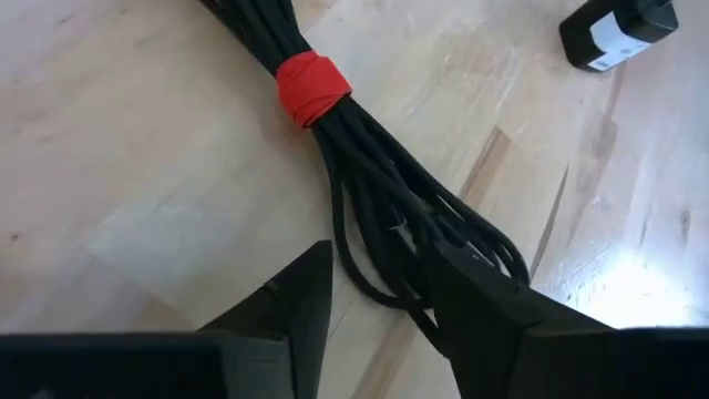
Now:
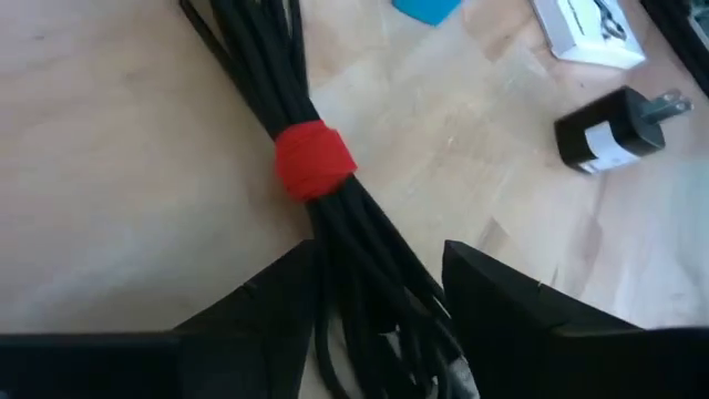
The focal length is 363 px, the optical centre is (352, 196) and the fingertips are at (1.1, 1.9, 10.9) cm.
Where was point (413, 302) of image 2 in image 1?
[418, 201]
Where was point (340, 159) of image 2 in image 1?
[334, 81]
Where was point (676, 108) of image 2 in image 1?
out of view
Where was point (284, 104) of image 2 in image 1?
[277, 42]
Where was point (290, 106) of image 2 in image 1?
[283, 42]
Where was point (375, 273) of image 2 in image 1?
[381, 180]
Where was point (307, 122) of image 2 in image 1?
[300, 54]
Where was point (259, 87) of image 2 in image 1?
[254, 31]
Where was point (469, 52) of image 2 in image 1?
out of view
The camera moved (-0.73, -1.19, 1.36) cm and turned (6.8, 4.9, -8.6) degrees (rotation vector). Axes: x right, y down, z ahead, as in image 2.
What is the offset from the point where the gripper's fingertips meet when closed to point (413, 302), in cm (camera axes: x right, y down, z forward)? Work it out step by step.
Match in image 1: (418, 201)
Lens distortion: small
Corrected for the turn = (418, 201) rotated by (-6.8, -4.9, 8.6) degrees = (382, 251)
Disparity in y = 251 − 302 = -51 px
Pixels from centre = 251 − 196 = 55 px
Depth = (focal length × move down − pixels from centre × move ahead) / disparity = (363 × (-1.19) − 55 × 1.36) / (-51) = (-431.97 − 74.8) / (-51) = -506.77 / (-51) = 9.9 cm
Right of the camera = (x − centre x) × depth / focal length = (413 − 352) × 9.9 / 363 = 1.7 cm
Down from the camera = (y − centre y) × depth / focal length = (302 − 196) × 9.9 / 363 = 2.9 cm
Offset = (right, down, depth) − fingertips = (1.7, 2.9, 9.9) − (1.1, 1.9, 10.9) = (0.6, 1.0, -1.0) cm
Between the fingers? yes
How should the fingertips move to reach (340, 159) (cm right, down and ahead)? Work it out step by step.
Match in image 1: (334, 81)
Lens distortion: small
Corrected for the turn = (334, 81) rotated by (-6.8, -4.9, 8.6) degrees = (318, 123)
Disparity in y = 123 − 159 = -36 px
Pixels from centre = 123 − 196 = -73 px
Depth = (focal length × move down − pixels from centre × move ahead) / disparity = (363 × (-1.19) − (-73) × 1.36) / (-36) = (-431.97 − (-99.28)) / (-36) = -332.69 / (-36) = 9.2 cm
Right of the camera = (x − centre x) × depth / focal length = (340 − 352) × 9.2 / 363 = -0.3 cm
Down from the camera = (y − centre y) × depth / focal length = (159 − 196) × 9.2 / 363 = -0.9 cm
Offset = (right, down, depth) − fingertips = (-0.3, -0.9, 9.2) − (1.1, 1.9, 10.9) = (-1.4, -2.8, -1.7) cm
Between the fingers? no
